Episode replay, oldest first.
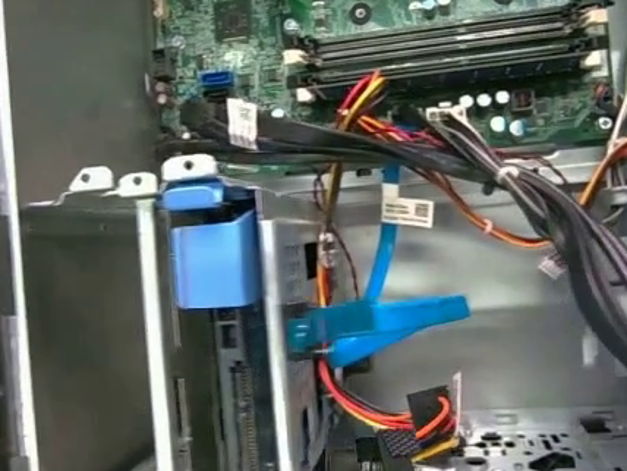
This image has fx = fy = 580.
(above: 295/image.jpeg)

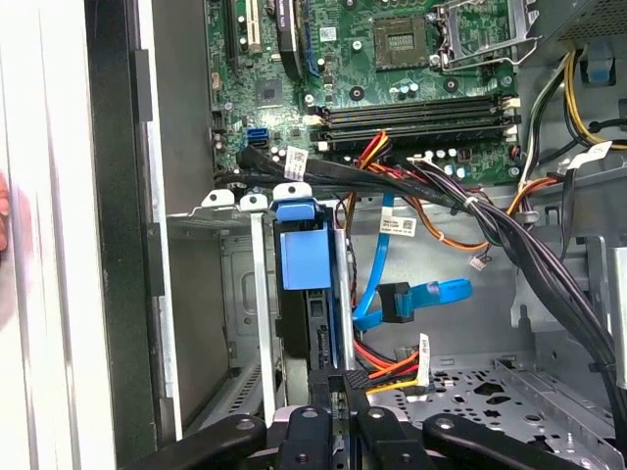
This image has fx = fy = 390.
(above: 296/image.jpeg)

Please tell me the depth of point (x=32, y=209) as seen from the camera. Maybe 35.1 centimeters.
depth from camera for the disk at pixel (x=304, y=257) The camera is 17.5 centimeters from the disk at pixel (x=304, y=257).
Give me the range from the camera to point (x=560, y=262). The depth is 22.3 centimeters.
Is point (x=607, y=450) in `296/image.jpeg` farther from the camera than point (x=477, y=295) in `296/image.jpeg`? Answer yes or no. No
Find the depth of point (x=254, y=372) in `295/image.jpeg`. Around 18.9 centimeters.
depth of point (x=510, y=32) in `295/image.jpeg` Looks like 28.9 centimeters.
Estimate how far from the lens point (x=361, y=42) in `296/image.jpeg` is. About 31.3 centimeters.
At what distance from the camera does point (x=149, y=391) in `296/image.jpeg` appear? Close to 16.2 centimeters.
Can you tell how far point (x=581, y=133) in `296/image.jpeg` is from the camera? It's roughly 27.7 centimeters from the lens.
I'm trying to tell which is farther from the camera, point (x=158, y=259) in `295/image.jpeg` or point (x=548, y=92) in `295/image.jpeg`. That's point (x=548, y=92) in `295/image.jpeg`.
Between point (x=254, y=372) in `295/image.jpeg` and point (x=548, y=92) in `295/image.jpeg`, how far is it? 20.9 centimeters
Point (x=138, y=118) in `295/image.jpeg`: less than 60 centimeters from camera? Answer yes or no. Yes
